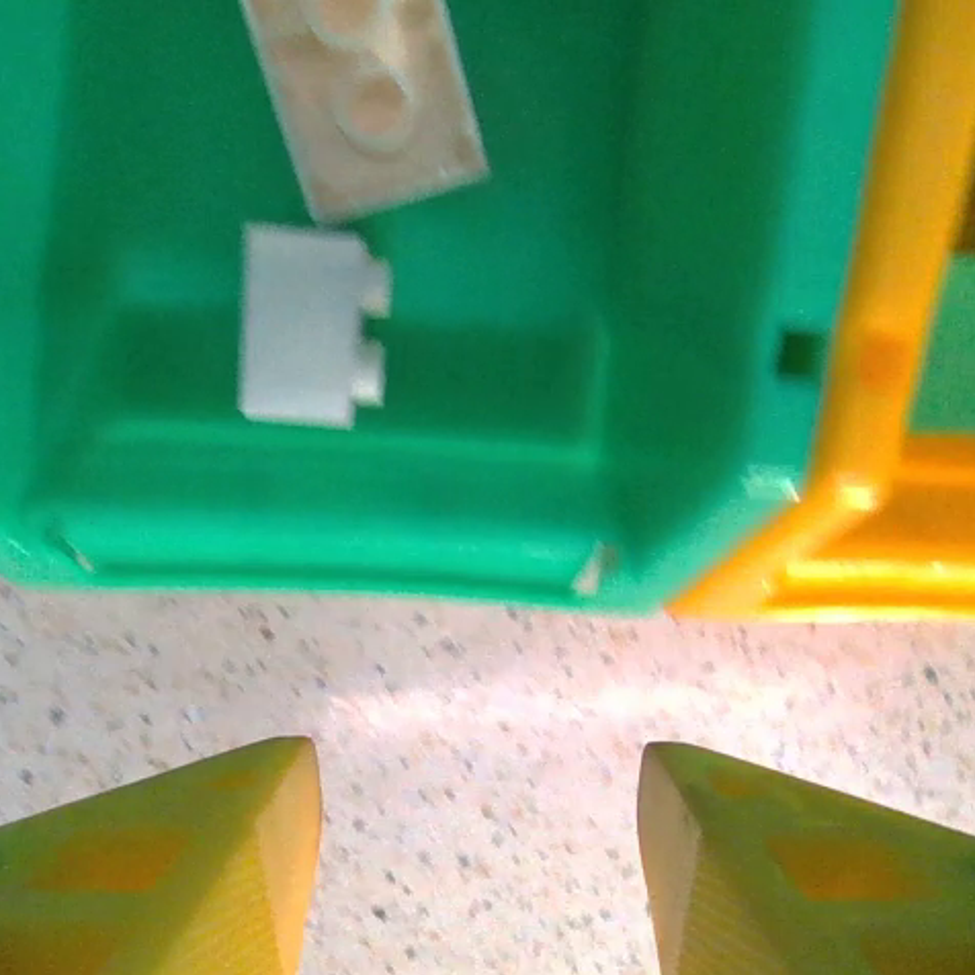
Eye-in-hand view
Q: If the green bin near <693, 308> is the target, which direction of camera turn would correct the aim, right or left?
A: right
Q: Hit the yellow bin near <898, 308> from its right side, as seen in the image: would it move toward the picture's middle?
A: yes
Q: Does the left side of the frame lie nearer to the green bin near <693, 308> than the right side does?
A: no
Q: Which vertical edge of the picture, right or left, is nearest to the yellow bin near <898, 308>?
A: right
